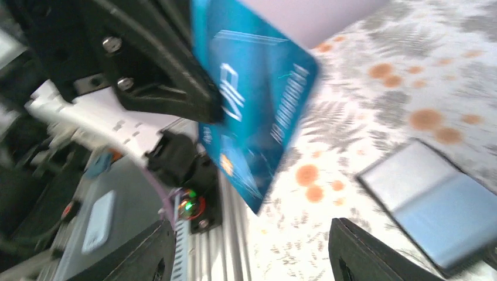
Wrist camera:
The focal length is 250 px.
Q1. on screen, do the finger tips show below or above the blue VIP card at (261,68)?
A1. below

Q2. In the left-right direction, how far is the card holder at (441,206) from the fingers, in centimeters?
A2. right: 21.6

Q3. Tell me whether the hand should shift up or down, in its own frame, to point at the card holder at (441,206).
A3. down

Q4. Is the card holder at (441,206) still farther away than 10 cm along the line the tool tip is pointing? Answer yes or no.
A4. yes

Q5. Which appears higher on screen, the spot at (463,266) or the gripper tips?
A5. the gripper tips

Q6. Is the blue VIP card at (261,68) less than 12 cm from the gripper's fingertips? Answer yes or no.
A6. yes

